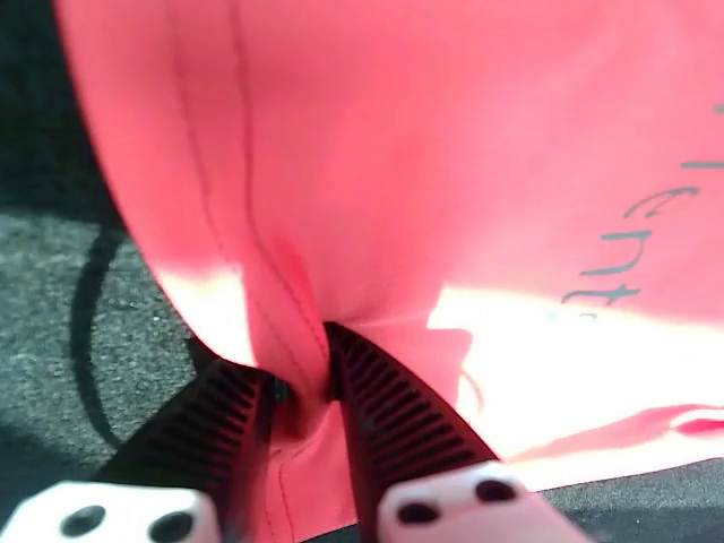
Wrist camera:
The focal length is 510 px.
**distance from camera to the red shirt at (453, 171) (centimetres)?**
10.9

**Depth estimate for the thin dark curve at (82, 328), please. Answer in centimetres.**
11.0

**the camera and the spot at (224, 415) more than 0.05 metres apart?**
yes

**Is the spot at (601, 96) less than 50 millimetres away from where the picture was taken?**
no

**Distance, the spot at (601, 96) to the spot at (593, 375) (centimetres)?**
7.9

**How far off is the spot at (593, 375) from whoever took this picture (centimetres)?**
14.6

